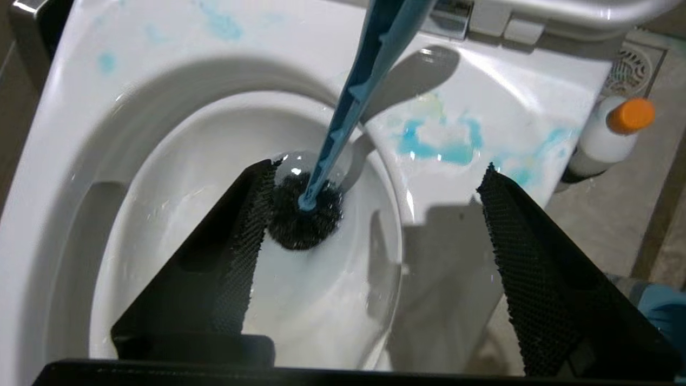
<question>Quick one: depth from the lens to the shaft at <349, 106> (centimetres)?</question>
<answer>Depth: 21.8 cm.</answer>
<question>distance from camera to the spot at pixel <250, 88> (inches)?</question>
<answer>That's 12.2 in.</answer>
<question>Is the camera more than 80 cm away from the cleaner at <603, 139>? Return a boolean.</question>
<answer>False</answer>
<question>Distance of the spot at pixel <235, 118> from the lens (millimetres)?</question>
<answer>The spot at pixel <235, 118> sits about 342 mm away.</answer>
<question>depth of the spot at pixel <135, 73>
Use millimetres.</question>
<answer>The camera is 271 mm from the spot at pixel <135, 73>.</answer>
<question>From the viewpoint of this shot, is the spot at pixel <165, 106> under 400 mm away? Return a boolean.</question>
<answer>True</answer>
